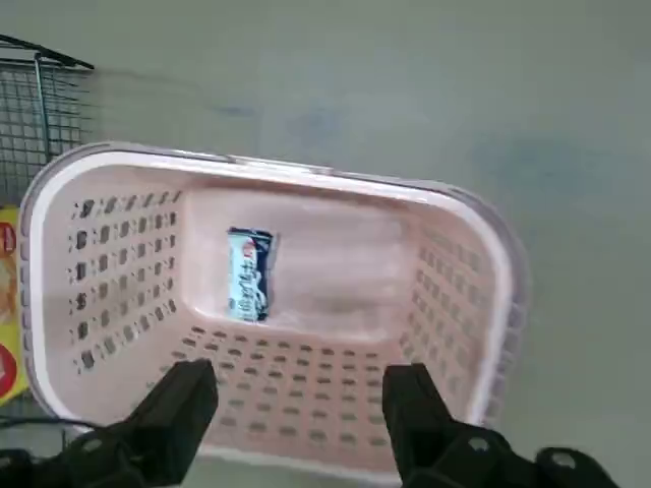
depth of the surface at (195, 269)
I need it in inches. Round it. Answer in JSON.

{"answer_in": 16}

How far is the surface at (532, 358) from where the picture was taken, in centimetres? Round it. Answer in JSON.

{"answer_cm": 41}

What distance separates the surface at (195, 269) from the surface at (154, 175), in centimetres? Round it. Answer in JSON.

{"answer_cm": 15}

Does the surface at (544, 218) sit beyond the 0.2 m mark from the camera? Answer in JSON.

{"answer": true}

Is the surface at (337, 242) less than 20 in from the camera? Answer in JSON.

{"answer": true}

